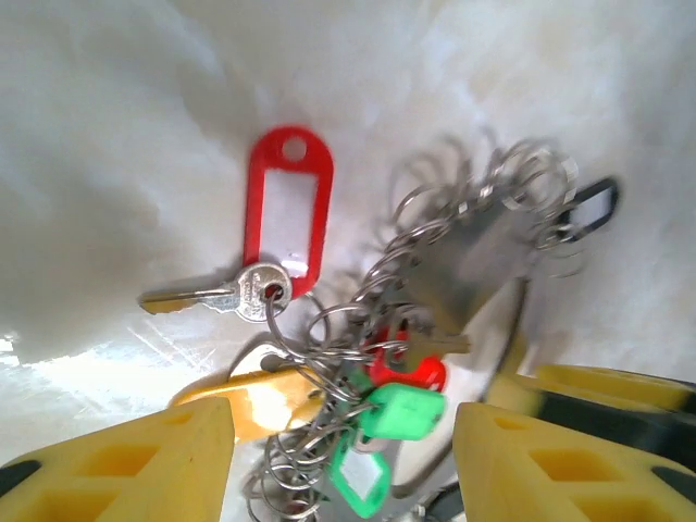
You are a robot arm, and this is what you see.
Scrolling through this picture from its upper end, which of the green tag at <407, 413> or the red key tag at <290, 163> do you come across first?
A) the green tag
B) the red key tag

B) the red key tag

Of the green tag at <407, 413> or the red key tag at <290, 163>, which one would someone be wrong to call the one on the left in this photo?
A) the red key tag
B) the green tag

B) the green tag

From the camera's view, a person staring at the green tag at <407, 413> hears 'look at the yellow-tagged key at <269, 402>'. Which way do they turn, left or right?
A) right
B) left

B) left

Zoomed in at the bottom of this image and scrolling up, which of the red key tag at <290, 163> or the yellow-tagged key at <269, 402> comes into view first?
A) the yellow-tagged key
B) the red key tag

A) the yellow-tagged key

